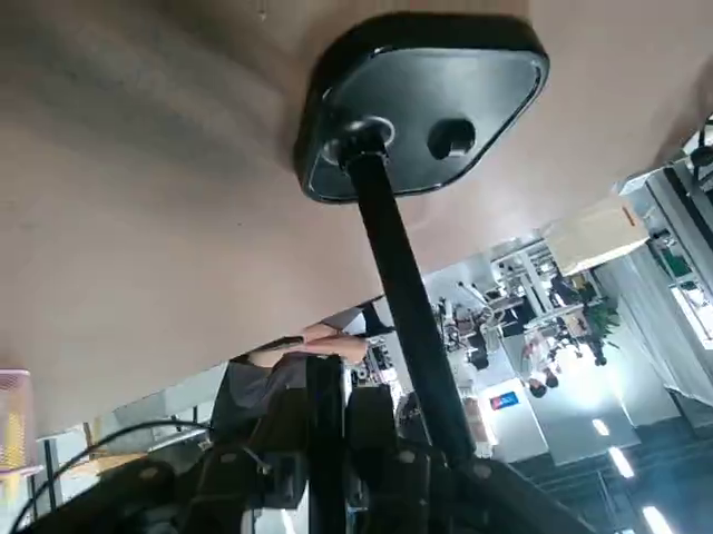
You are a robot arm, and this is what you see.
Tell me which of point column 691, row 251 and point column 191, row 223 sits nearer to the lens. point column 191, row 223
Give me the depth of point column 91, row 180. 0.207 meters
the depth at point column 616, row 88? 0.293 meters
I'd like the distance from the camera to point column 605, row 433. 5.513 meters
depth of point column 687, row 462 4.971 meters
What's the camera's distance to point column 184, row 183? 0.233 meters
